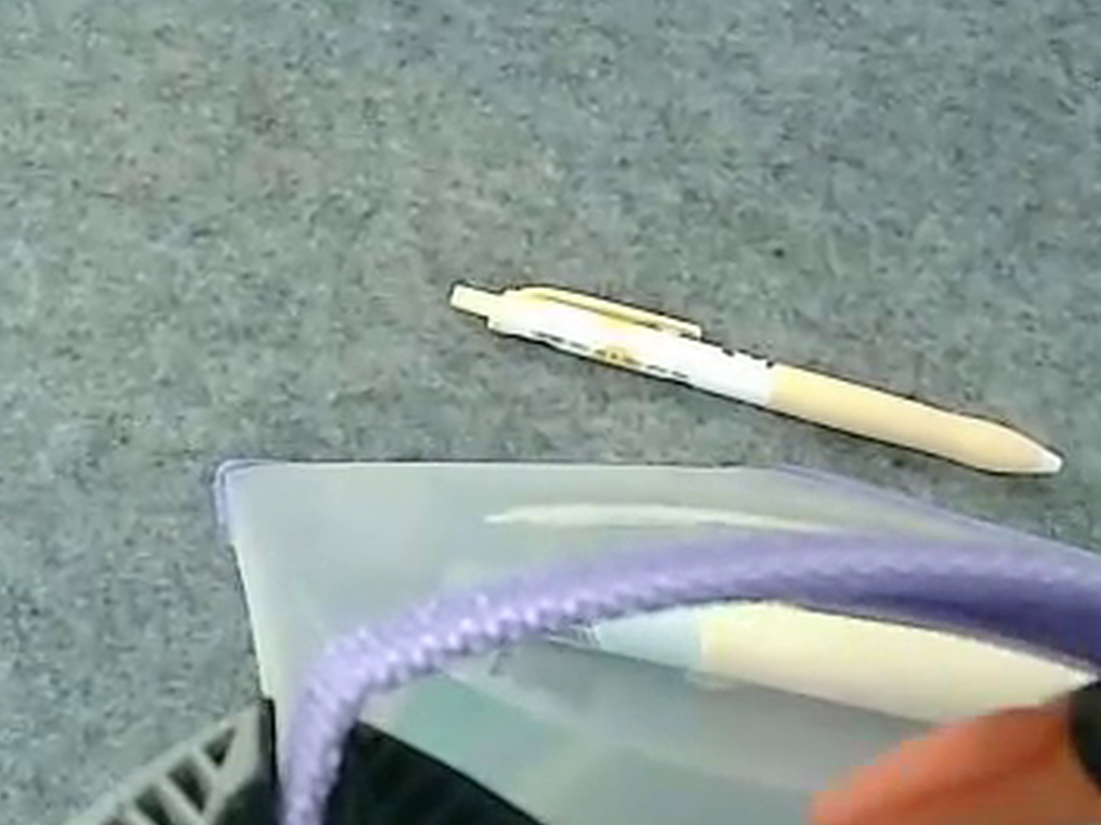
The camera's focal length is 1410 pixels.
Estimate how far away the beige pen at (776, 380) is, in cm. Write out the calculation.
True size ≈ 14.5 cm
Opposite edges: (453, 288), (1058, 462)
Apparent size = √((1058 − 453)² + (462 − 288)²) = 630 px
Distance from the camera = focal length × true size ÷ apparent size = 1410 × 14.5 ÷ 630 = 32.5 cm
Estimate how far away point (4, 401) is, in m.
0.317
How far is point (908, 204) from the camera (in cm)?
35.7
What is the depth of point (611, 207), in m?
0.350
